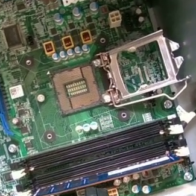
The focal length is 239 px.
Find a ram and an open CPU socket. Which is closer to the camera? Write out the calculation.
Ram: at (103, 178), depth ≈ 19.9 cm
Open CPU socket: at (76, 90), depth ≈ 23.0 cm
Comparison: 19.9 < 23.0
Answer: ram
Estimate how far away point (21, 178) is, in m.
0.219
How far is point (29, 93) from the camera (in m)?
0.233
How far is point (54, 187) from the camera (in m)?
0.213
